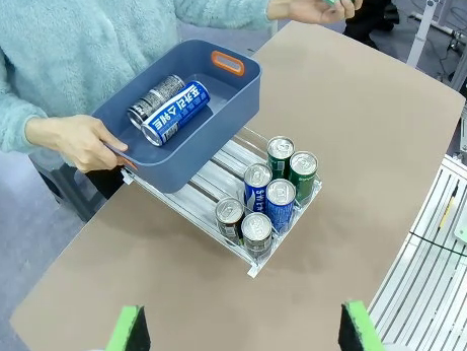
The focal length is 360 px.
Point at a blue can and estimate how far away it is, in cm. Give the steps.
Pixel: (183, 107)
Edge pixels: (147, 138), (204, 86)
Apparent size = sqrt((204 - 147)^2 + (138 - 86)^2) = 77 px
True size: about 13.9 cm
Depth = focal length * true size / apparent size = 360 * 13.9 / 77 = 65.0 cm
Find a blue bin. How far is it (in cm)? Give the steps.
Pixel: (230, 76)
Edge pixels: (127, 158), (247, 58)
Apparent size = sqrt((247 - 127)^2 + (158 - 58)^2) = 156 px
True size: about 28.4 cm
Depth = focal length * true size / apparent size = 360 * 28.4 / 156 = 65.5 cm
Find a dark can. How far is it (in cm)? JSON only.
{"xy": [257, 178], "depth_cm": 64.3}
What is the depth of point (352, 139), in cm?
84.2
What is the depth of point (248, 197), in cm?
67.9
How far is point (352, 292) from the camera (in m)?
0.678
